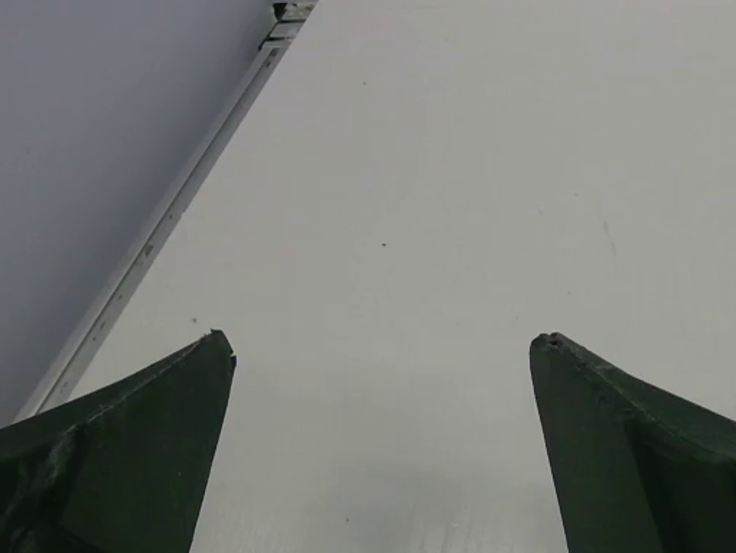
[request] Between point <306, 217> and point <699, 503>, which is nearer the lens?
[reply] Point <699, 503>
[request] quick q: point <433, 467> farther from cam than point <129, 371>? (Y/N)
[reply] N
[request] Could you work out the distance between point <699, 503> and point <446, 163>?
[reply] Approx. 29.9 centimetres
